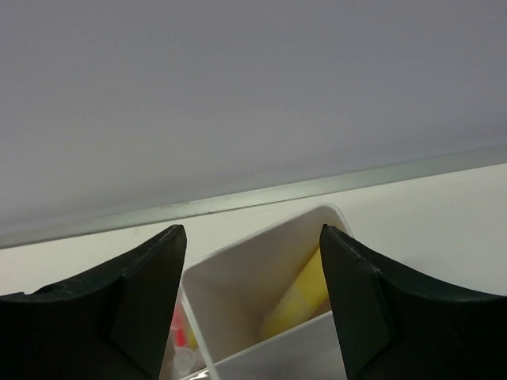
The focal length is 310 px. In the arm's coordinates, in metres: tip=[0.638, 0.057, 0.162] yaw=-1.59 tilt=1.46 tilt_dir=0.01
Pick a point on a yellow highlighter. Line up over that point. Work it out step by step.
Yellow highlighter: at (306, 293)
Where the gripper would land: (278, 269)
Gap right in the picture ~ 0.013 m
Gap up in the picture ~ -0.010 m
Picture right, in the arm's axes = (cos(yaw), sin(yaw)) = (cos(-1.59), sin(-1.59)) = (-0.019, -1.000)
Picture up, in the arm's axes = (-sin(yaw), cos(yaw)) = (1.000, -0.019)
Move = gap right * picture right + gap up * picture up = 0.013 * (-0.019, -1.000) + (-0.010) * (1.000, -0.019) = (-0.010, -0.013) m
New position = tip + move = (0.638, 0.057) + (-0.010, -0.013) = (0.628, 0.044) m
Length of the move = sqrt((-0.010)**2 + (-0.013)**2) = 0.016 m
Already lined up (within 0.02 m)? 0.016 < 0.02, so yes
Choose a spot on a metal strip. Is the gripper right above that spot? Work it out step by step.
Metal strip: at (493, 156)
Where the gripper would land: (278, 269)
Gap right in the picture ~ 0.193 m
Gap up in the picture ~ 0.128 m
Picture right, in the arm's axes = (cos(yaw), sin(yaw)) = (cos(-1.59), sin(-1.59)) = (-0.019, -1.000)
Picture up, in the arm's axes = (-sin(yaw), cos(yaw)) = (1.000, -0.019)
Move = gap right * picture right + gap up * picture up = 0.193 * (-0.019, -1.000) + 0.128 * (1.000, -0.019) = (0.124, -0.195) m
New position = tip + move = (0.638, 0.057) + (0.124, -0.195) = (0.762, -0.138) m
Length of the move = sqrt(0.124**2 + (-0.195)**2) = 0.231 m
Lined up (within 0.02 m)? 0.231 >= 0.02, so no
